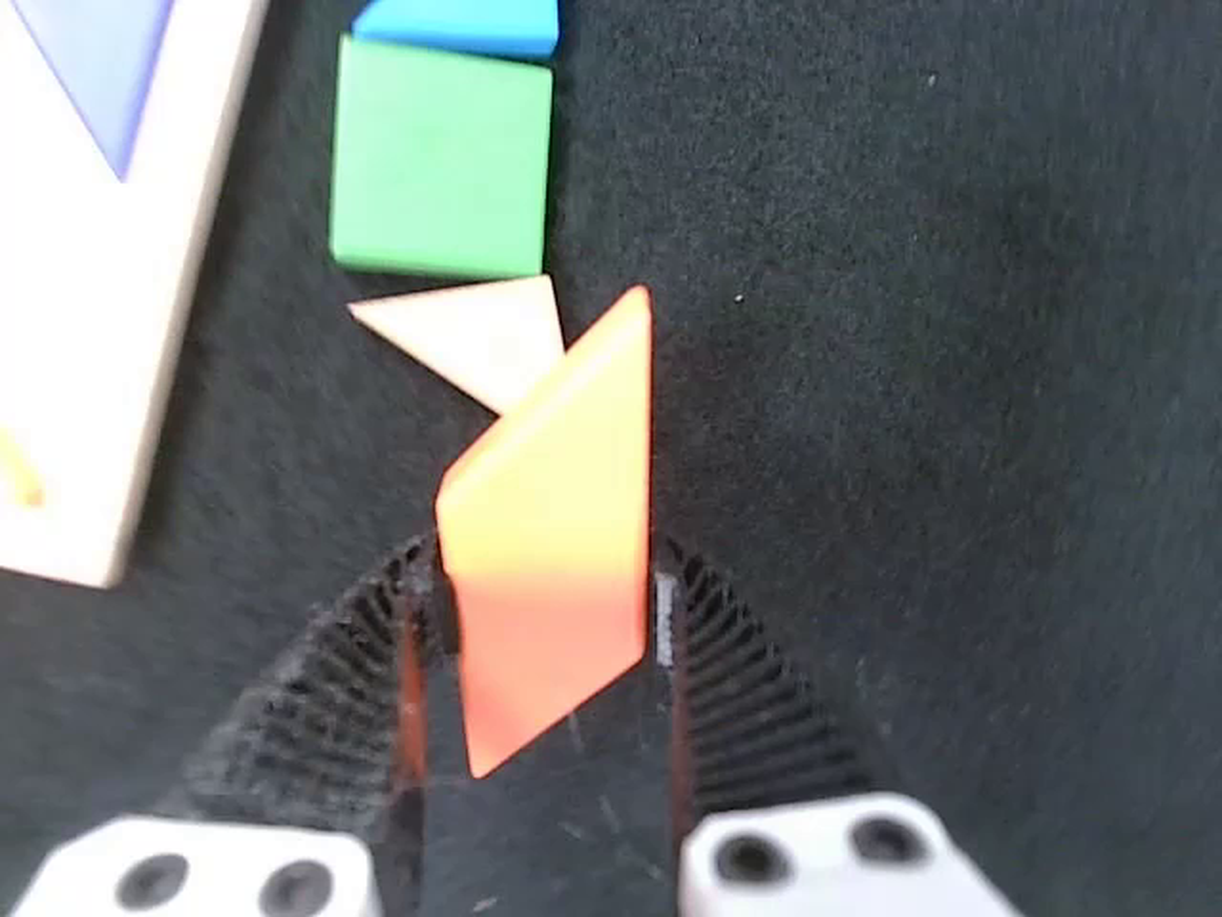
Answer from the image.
From the viewpoint of this photo, the green square is 15.2 cm away.
The physical width of the green square comes out to 3.6 cm.
